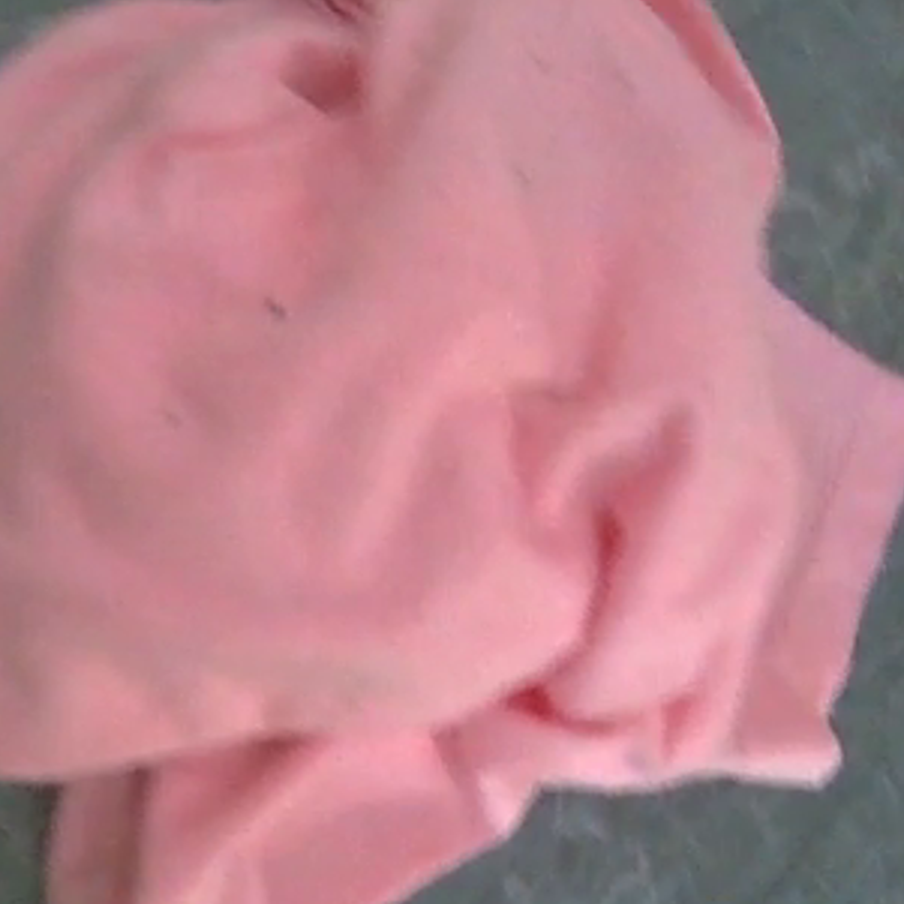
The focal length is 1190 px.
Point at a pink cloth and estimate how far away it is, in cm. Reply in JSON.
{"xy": [361, 452], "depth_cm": 18.3}
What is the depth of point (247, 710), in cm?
19.8
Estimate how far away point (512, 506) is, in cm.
19.6
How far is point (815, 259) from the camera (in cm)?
32.6
